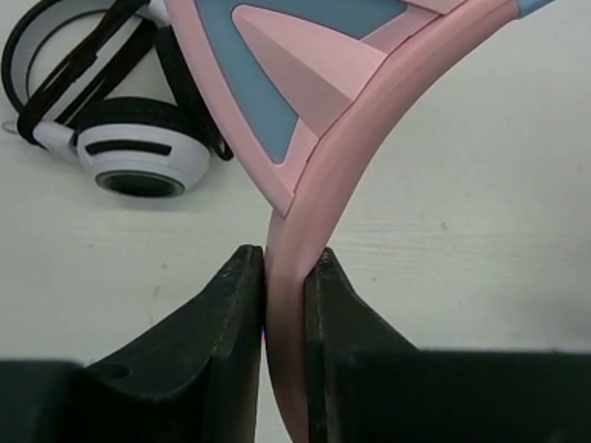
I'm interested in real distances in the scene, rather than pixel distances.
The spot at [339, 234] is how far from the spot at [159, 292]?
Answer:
15.6 centimetres
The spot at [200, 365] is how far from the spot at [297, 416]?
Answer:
6.7 centimetres
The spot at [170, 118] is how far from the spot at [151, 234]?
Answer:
11.7 centimetres
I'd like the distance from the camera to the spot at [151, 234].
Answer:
49.6 centimetres
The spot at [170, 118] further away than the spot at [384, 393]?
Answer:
yes
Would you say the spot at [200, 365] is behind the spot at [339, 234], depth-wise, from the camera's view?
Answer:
no
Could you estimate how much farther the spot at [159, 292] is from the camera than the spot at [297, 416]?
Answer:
35.0 centimetres
